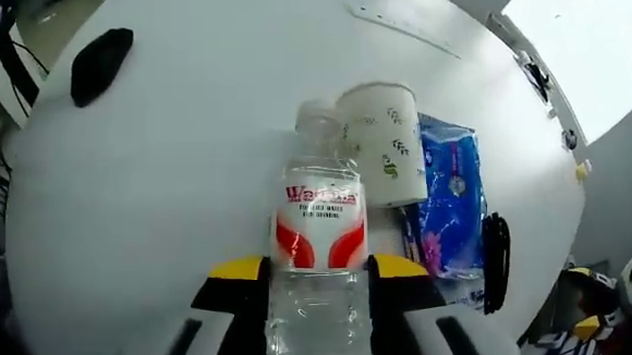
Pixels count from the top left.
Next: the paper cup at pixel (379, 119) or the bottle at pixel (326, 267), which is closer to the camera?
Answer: The bottle.
